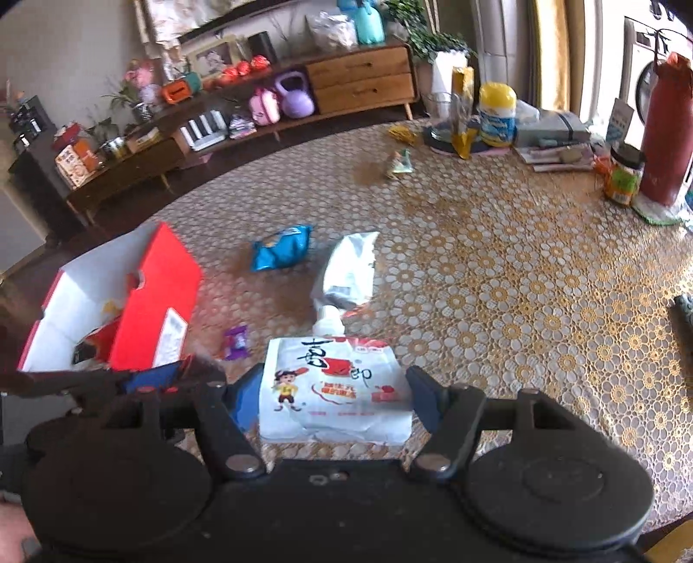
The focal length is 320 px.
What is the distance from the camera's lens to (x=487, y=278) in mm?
327

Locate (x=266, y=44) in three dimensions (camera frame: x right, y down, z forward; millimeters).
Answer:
(-401, -1362, 1334)

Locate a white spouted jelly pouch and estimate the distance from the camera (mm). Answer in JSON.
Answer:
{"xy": [336, 386], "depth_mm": 127}

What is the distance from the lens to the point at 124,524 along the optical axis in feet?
0.111

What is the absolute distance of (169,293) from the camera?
36.1 centimetres

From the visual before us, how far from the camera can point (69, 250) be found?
1.840m

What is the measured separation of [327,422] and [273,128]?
1743mm

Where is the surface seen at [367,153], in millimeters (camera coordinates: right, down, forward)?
(50, -251, 534)

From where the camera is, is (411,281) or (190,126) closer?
(411,281)

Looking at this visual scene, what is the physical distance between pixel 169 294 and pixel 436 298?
314 mm

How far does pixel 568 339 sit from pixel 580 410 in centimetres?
7.5

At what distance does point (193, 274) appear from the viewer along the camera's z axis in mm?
421

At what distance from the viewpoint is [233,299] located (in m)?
0.400

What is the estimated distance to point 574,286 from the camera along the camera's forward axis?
0.955 feet

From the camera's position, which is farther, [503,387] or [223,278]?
[223,278]

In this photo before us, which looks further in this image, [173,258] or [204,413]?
[173,258]

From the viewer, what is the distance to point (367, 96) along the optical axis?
1.397 m

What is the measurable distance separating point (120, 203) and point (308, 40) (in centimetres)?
174.3
